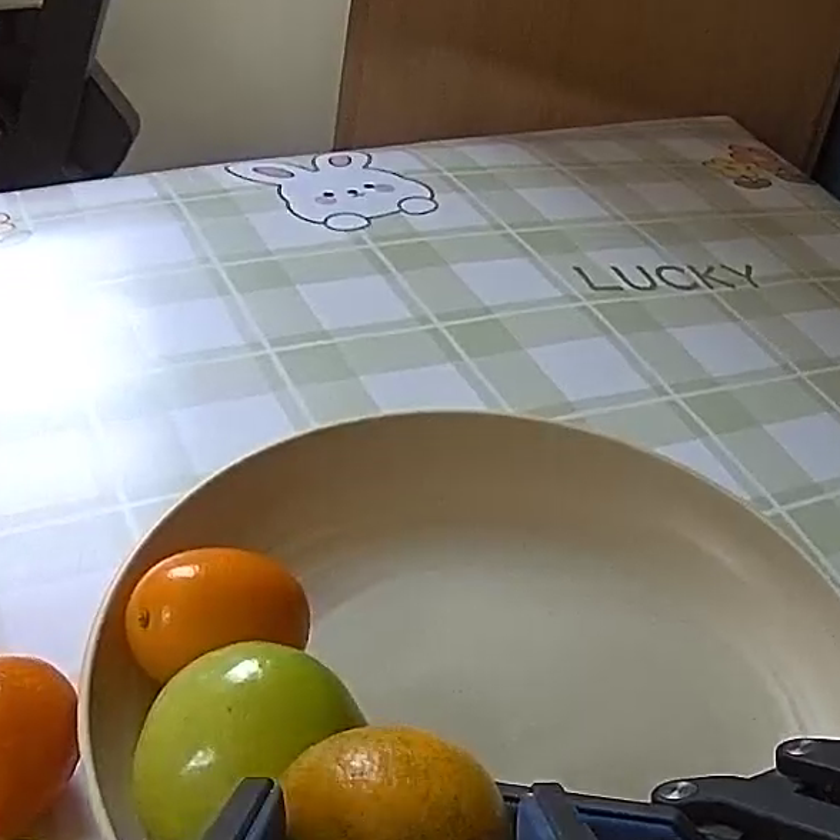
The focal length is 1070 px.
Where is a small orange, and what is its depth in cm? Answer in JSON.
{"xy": [217, 612], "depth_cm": 23.2}
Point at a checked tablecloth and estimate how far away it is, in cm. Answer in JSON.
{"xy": [562, 275], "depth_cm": 43.1}
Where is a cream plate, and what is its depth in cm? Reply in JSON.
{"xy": [635, 562], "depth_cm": 29.7}
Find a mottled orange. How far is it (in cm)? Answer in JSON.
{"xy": [392, 832], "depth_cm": 14.9}
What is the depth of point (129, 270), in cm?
39.6
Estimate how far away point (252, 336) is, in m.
0.371
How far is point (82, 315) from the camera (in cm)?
36.9
